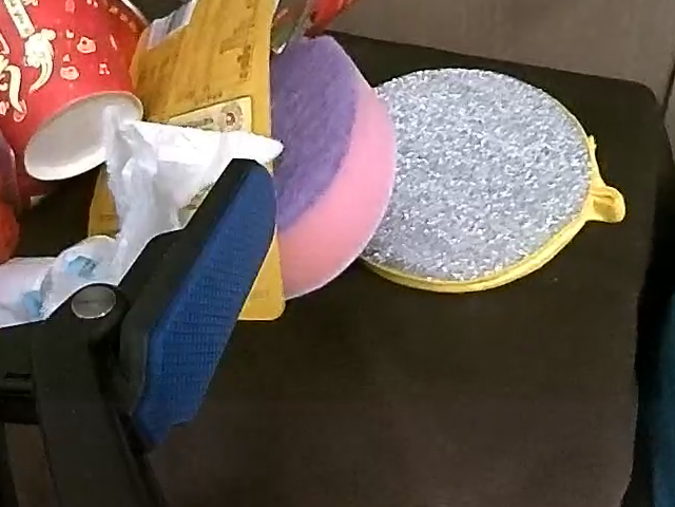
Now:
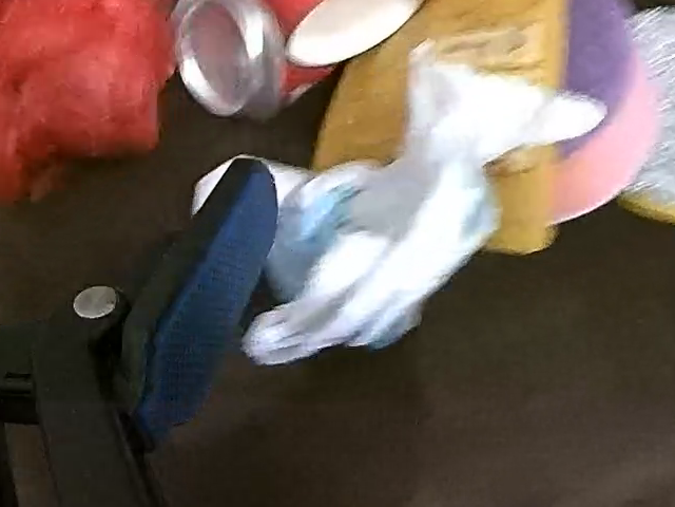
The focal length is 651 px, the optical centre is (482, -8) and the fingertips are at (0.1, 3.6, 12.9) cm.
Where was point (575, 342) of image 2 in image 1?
[333, 415]
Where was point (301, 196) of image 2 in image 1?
[49, 276]
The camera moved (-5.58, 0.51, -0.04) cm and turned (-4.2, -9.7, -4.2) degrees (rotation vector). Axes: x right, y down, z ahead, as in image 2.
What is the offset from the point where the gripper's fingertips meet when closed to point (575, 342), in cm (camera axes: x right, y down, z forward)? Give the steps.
Same point in image 1: (333, 415)
Lens distortion: too large to triangulate
Estimated depth ≈ 17.5 cm
Right of the camera ≈ 2.8 cm
Down from the camera ≈ 10.6 cm
From the fingertips = (right, down, depth) - fingertips = (2.8, 10.6, 17.5) - (0.1, 3.6, 12.9) = (2.7, 7.0, 4.6) cm
Between the fingers? no
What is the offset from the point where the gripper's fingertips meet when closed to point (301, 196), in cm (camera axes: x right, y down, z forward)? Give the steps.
Same point in image 1: (49, 276)
Lens distortion: too large to triangulate
Estimated depth ≈ 17.3 cm
Right of the camera ≈ -5.1 cm
Down from the camera ≈ 5.8 cm
From the fingertips = (right, down, depth) - fingertips = (-5.1, 5.8, 17.3) - (0.1, 3.6, 12.9) = (-5.2, 2.2, 4.4) cm
Between the fingers? no
